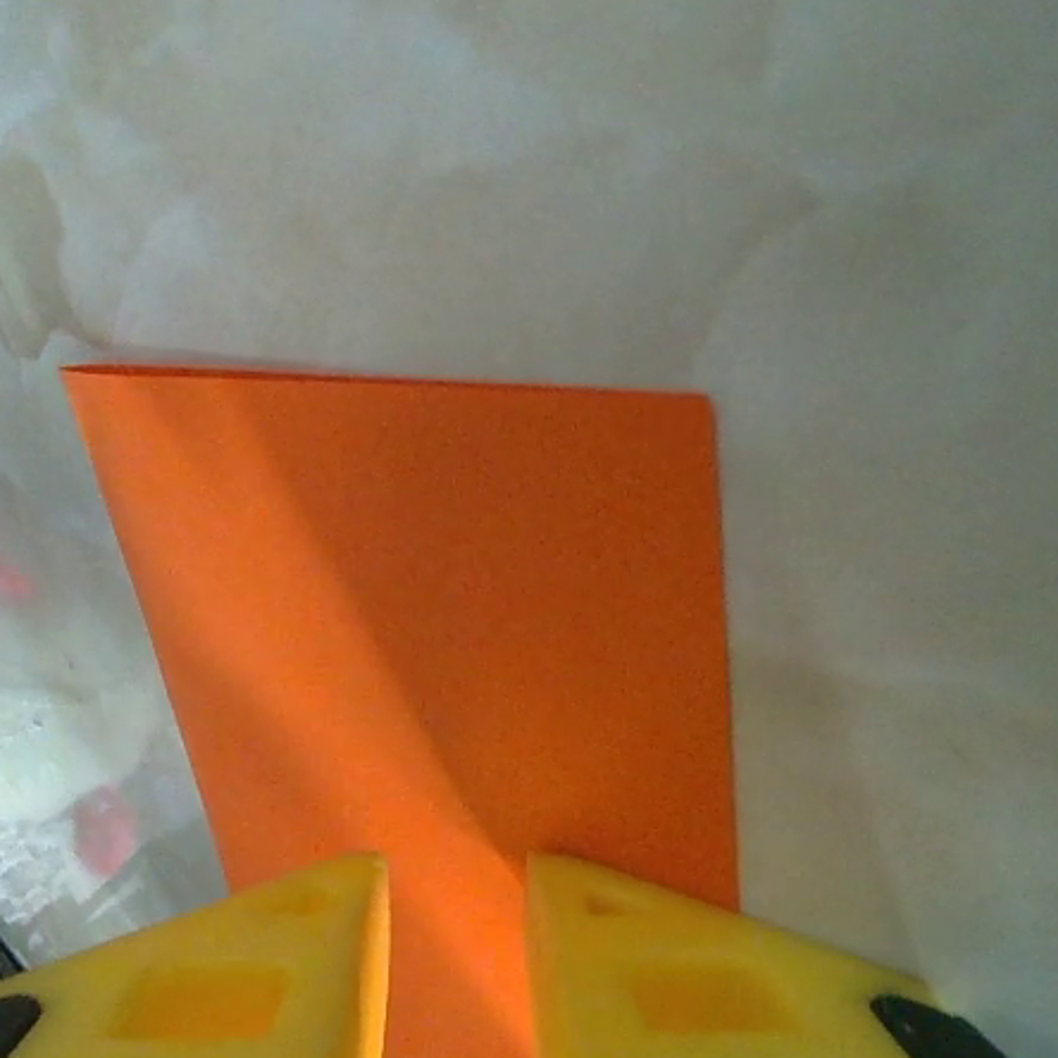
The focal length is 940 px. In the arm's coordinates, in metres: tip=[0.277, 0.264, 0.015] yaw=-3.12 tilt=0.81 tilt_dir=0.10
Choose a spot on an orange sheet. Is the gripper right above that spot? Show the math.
Orange sheet: pixel (434, 596)
Spot straight below the gripper: (496, 874)
Error right in the image ≈ -0.008 m
Error up in the image ≈ 0.030 m
Image right, in the arm's axes = (cos(yaw), sin(yaw)) = (cos(-3.12), sin(-3.12)) = (-1.000, -0.022)
Image up, in the arm's axes = (-sin(yaw), cos(yaw)) = (0.022, -1.000)
Move = error right × image right + error up × image up = -0.008 × (-1.000, -0.022) + 0.030 × (0.022, -1.000) = (0.009, -0.030) m
New position = tip + move = (0.277, 0.264) + (0.009, -0.030) = (0.286, 0.234) m
Distance to move = √(0.009² + (-0.030)²) = 0.031 m
Lined up (within 0.02 m)? 0.031 ≥ 0.02, so no
